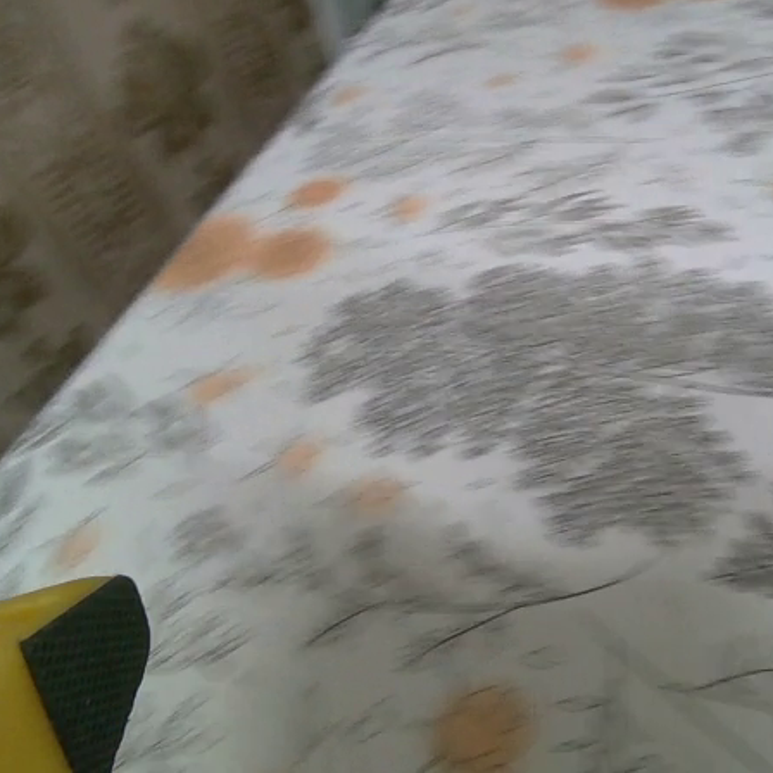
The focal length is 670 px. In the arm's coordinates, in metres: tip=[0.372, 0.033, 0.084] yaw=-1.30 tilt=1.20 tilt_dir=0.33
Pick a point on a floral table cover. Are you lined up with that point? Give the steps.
Floral table cover: pixel (585, 332)
Spot straight below the gripper: (517, 735)
Offset right in the image ≈ 0.029 m
Offset up in the image ≈ 0.112 m
Image right, in the arm's axes = (cos(yaw), sin(yaw)) = (cos(-1.30), sin(-1.30)) = (0.267, -0.964)
Image up, in the arm's axes = (-sin(yaw), cos(yaw)) = (0.964, 0.267)
Move = offset right × image right + offset up × image up = 0.029 × (0.267, -0.964) + 0.112 × (0.964, 0.267) = (0.116, 0.002) m
Goal = tip + move = (0.372, 0.033) + (0.116, 0.002) = (0.488, 0.035) m
Distance to move = √(0.116² + 0.002²) = 0.116 m
Lined up (within 0.02 m)? 0.116 ≥ 0.02, so no
